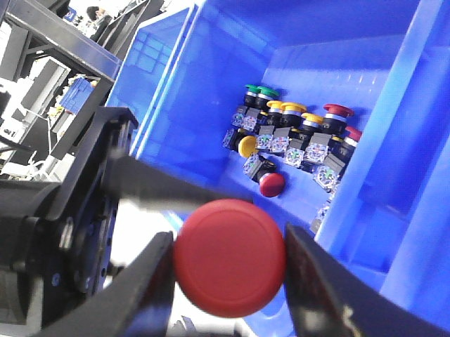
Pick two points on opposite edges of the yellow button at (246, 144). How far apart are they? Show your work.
Actual span ≈ 3.2 cm
Endpoints: (246, 136), (247, 157)
Apparent span = √((247 - 246)² + (157 - 136)²) = 21 px
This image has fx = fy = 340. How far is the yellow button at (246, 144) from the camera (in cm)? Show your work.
Depth = focal length × actual span / apparent span = 340 × 3.2 / 21 = 51.8 cm
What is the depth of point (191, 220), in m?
0.108
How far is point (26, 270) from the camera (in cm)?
13.3
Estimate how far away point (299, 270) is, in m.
0.095
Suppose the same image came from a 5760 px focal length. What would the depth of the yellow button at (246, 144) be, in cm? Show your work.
Depth = focal length × actual span / apparent span = 5760 × 3.2 / 21 = 877.7 cm
